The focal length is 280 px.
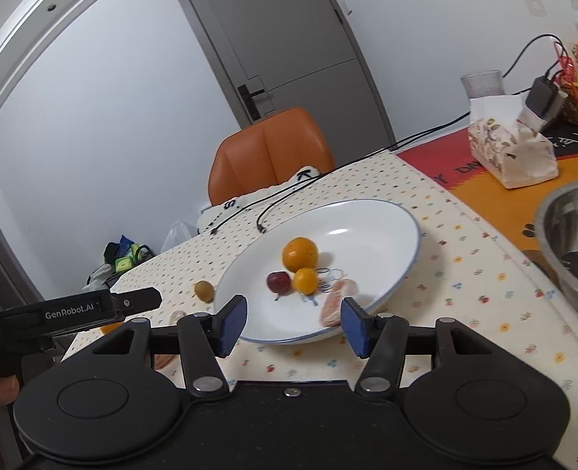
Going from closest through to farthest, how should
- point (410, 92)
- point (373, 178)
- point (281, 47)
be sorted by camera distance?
point (373, 178) → point (410, 92) → point (281, 47)

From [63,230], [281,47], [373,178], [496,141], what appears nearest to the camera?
[496,141]

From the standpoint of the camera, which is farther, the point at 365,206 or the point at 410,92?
the point at 410,92

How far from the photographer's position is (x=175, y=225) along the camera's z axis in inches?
67.42

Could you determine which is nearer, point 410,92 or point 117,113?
point 410,92

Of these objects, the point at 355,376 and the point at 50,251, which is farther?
the point at 50,251

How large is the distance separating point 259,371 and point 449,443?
8.09 inches

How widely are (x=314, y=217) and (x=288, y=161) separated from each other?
0.617 meters

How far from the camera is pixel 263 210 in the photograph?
1.879 ft

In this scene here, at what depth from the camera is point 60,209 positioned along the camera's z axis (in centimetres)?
176.4

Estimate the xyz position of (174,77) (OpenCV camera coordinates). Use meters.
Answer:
(-0.723, -0.988, 1.491)

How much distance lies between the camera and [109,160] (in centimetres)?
166.4

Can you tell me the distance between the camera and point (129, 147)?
5.399 feet

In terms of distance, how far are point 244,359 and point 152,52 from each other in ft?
6.293

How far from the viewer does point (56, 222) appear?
1803 mm

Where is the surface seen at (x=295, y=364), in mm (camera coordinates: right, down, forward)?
(5, 102, 210)

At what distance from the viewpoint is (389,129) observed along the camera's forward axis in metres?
1.684

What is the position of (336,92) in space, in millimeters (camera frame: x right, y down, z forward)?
(290, -877, 1592)

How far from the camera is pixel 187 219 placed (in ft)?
6.193

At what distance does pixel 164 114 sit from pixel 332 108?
3.518ft

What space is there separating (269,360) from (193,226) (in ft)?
5.593

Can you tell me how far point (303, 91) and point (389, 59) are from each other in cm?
57.3

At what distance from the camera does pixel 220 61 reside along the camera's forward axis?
1468mm
